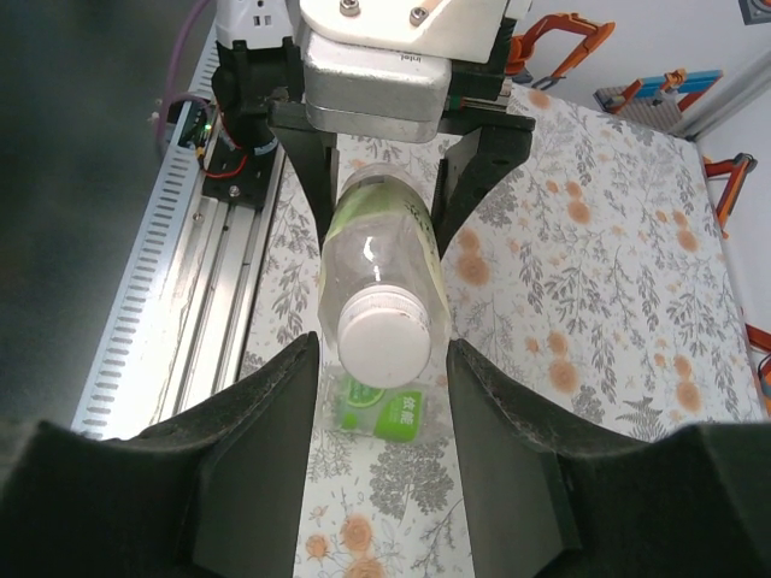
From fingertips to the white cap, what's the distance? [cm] Around 1.1cm.
